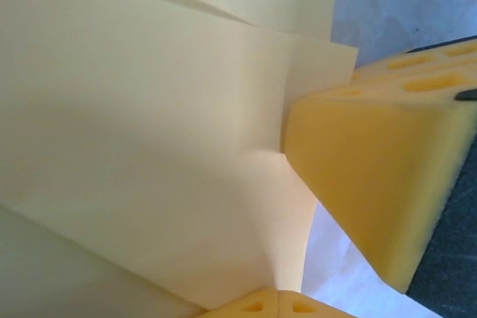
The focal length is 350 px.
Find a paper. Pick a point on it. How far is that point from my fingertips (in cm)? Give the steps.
Where the fingertips would meet: at (278, 307), depth ≈ 9.4 cm
Paper: at (143, 105), depth ≈ 5.6 cm
Ahead = object depth - fingertip depth = 5.6 - 9.4 = -3.8 cm
Right of the fingertips ≈ -2.2 cm
Down from the fingertips ≈ -4.6 cm
Straight-line distance = sqrt(ahead^2 + right^2 + down^2) = sqrt((-3.8)^2 + (-2.2)^2 + (-4.6)^2) = 6.4 cm
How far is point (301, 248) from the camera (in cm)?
9.8
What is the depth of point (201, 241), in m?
0.072
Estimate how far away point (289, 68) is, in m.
0.075
